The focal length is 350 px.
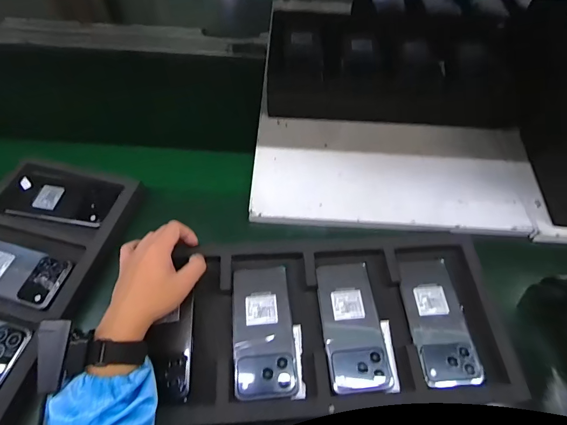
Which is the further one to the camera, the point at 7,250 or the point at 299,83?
the point at 299,83

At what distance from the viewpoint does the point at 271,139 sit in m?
0.65

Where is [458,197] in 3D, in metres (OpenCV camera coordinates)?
(0.292, -0.025, 0.583)

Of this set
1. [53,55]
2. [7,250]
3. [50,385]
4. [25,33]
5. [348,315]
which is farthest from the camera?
[25,33]

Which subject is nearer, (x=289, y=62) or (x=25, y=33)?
(x=289, y=62)

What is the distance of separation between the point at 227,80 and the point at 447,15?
20.31 inches

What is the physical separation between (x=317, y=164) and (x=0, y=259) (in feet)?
1.65

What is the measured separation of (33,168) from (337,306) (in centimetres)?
53.6

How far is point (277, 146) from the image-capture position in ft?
2.09

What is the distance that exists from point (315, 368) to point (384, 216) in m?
0.27

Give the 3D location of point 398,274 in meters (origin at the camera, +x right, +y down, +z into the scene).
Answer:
(0.156, 0.085, 0.476)

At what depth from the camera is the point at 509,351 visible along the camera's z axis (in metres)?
0.42

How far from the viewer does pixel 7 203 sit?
0.55 m

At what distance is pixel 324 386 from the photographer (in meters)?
0.41

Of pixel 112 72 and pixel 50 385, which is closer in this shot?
pixel 50 385

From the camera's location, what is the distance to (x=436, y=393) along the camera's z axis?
0.41m

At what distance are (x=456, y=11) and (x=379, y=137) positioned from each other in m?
0.41

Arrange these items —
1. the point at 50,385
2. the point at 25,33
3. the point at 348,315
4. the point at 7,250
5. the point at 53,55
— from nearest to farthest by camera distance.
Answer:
the point at 50,385 → the point at 348,315 → the point at 7,250 → the point at 53,55 → the point at 25,33

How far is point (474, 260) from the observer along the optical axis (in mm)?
483

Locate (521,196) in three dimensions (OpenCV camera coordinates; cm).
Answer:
(39.3, -2.7, 57.8)

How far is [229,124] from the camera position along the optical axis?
813 millimetres

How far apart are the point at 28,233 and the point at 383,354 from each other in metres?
0.54

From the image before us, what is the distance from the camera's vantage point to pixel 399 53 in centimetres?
66.3
